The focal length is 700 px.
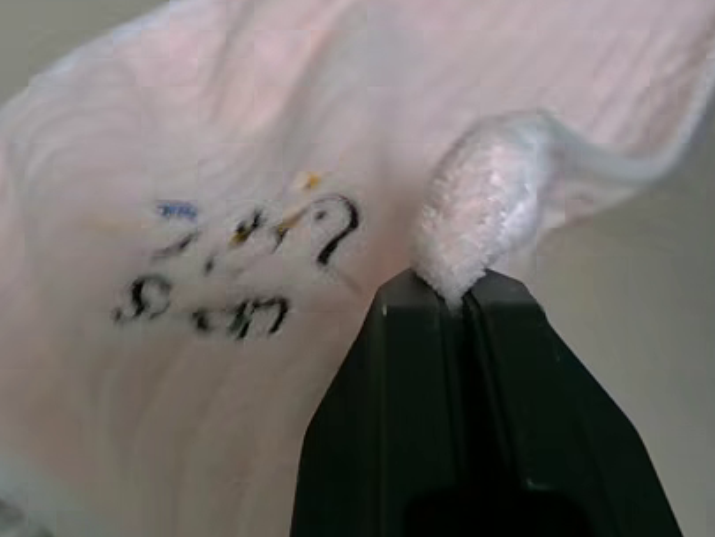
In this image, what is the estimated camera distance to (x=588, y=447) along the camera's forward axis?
0.063 meters

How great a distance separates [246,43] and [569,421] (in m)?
0.180

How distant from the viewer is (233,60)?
8.23 inches

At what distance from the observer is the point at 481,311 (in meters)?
0.076

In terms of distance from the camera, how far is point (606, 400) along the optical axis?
6.7cm

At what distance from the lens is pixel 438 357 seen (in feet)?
0.231

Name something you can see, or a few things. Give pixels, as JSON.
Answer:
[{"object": "embroidered lettering", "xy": [237, 267]}]

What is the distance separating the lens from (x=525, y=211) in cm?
9.1

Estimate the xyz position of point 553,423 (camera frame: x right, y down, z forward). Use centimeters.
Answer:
(1.8, 1.4, 6.5)

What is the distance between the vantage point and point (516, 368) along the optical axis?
69 millimetres

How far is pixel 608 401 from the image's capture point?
67 millimetres

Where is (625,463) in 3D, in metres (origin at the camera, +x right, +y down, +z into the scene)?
(0.024, 0.018, 0.063)
